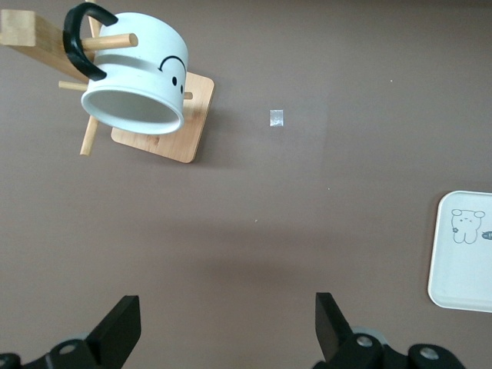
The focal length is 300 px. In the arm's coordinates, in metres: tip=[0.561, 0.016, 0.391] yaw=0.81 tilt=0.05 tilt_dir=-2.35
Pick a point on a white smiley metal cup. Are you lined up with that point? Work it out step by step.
White smiley metal cup: at (118, 103)
Going straight down, the gripper lands at: (254, 202)
Error right in the image ~ -0.137 m
Error up in the image ~ 0.143 m
Image right, in the arm's axes = (cos(yaw), sin(yaw)) = (cos(0.81), sin(0.81)) = (0.689, 0.724)
Image up, in the arm's axes = (-sin(yaw), cos(yaw)) = (-0.724, 0.689)
Move = error right * image right + error up * image up = -0.137 * (0.689, 0.724) + 0.143 * (-0.724, 0.689) = (-0.198, -0.001) m
New position = tip + move = (0.561, 0.016) + (-0.198, -0.001) = (0.363, 0.015) m
Distance to move = sqrt((-0.198)**2 + (-0.001)**2) = 0.198 m
Lined up (within 0.02 m)? 0.198 >= 0.02, so no
